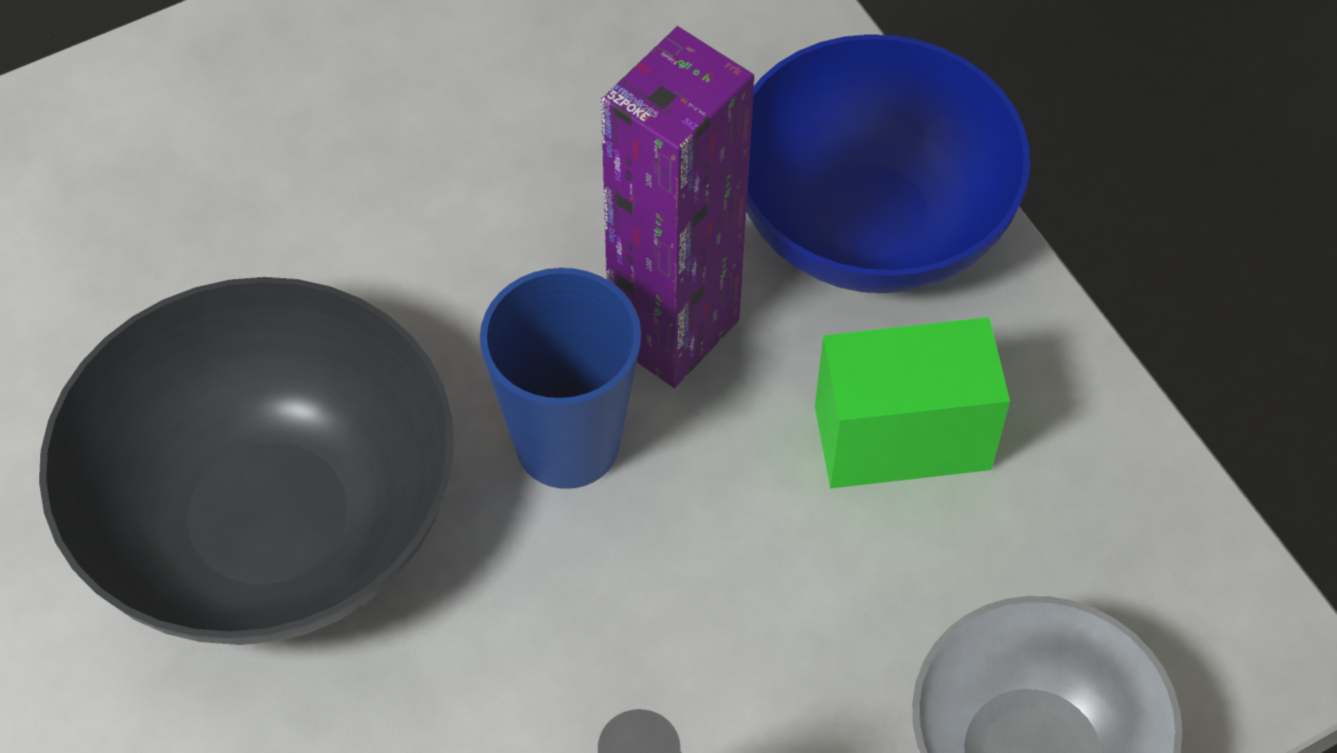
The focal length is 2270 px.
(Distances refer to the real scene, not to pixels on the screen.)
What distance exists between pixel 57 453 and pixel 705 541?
11.14 inches

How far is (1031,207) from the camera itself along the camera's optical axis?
2.13m

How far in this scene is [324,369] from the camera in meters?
1.02

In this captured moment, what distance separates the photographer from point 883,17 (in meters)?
2.24

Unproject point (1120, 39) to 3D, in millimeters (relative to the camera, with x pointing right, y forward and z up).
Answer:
(445, 2231, 331)

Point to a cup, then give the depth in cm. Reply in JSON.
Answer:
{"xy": [560, 358], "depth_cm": 101.6}

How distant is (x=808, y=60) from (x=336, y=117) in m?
0.24

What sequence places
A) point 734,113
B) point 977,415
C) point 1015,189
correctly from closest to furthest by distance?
point 734,113 → point 977,415 → point 1015,189

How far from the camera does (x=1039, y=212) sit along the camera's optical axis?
2123mm

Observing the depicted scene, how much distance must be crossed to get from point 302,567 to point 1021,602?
0.31 metres

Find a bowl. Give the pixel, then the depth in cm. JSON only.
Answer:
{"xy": [246, 460], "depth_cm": 102.3}

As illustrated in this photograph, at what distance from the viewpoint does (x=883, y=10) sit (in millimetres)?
2248

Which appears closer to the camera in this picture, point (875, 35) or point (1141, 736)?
point (1141, 736)

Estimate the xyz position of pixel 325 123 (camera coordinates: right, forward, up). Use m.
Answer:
(-0.171, 1.126, 0.125)

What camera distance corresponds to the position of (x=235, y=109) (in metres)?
1.13

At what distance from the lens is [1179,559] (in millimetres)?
1005

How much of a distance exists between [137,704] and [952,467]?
372 millimetres

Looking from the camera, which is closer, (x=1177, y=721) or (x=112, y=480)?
(x=1177, y=721)

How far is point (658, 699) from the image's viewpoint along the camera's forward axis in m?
0.97
